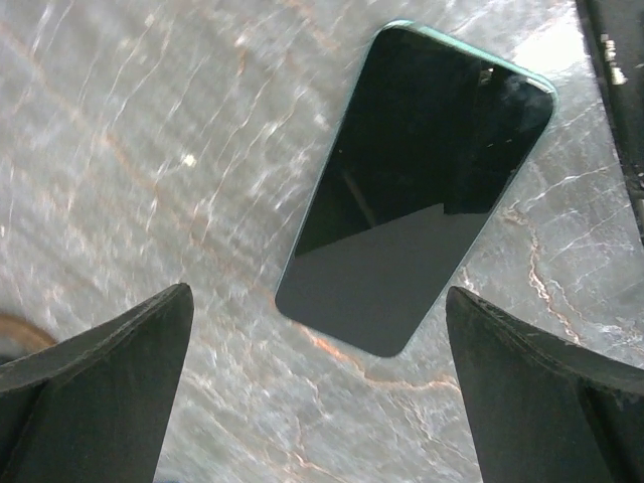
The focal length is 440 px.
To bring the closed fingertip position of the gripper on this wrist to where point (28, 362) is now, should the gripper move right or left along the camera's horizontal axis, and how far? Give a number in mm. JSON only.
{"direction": "left", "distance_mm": 57}

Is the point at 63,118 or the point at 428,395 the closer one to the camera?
the point at 63,118

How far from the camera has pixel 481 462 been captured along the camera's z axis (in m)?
0.115

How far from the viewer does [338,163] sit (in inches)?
7.05

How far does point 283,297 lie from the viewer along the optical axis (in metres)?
0.219

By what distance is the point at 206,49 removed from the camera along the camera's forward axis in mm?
175

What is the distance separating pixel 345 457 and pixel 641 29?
26.5cm

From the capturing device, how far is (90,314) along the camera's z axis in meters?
0.264

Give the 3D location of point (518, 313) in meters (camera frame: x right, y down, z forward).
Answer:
(0.092, 0.034, 0.203)

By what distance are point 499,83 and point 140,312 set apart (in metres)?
0.137

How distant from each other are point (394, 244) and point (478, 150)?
0.053m

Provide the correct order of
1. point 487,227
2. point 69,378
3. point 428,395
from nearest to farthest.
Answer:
1. point 69,378
2. point 487,227
3. point 428,395

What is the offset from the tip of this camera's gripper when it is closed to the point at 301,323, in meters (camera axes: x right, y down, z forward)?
(-0.010, 0.023, 0.075)

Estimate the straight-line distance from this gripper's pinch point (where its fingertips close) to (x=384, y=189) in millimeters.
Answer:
58

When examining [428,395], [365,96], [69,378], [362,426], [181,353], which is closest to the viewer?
[69,378]

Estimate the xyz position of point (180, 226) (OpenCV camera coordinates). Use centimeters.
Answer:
(-7.1, -0.7, 21.9)

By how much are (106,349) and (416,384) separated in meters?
0.183

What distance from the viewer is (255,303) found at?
0.763ft

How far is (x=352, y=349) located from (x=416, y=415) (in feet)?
0.188

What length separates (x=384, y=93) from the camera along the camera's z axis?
162 mm

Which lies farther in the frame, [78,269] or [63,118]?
[78,269]

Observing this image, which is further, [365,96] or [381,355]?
[381,355]

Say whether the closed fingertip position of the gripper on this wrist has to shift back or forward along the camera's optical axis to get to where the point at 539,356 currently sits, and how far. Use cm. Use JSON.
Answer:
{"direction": "back", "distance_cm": 6.3}

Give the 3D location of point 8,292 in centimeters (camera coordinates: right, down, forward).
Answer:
(-19.5, 3.2, 26.9)

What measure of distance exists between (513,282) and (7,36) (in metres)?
0.249

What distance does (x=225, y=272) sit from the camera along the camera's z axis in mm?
226

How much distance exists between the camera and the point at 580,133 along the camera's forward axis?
16.1 cm
